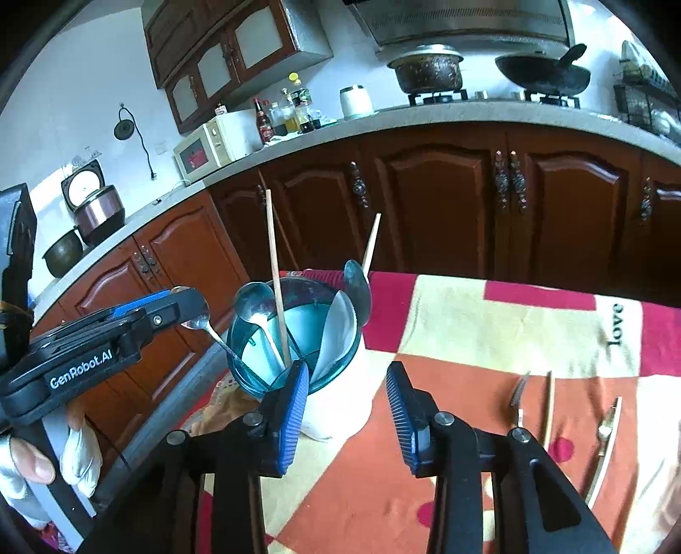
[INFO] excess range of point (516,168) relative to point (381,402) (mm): 176
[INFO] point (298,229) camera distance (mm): 918
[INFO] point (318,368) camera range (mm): 212
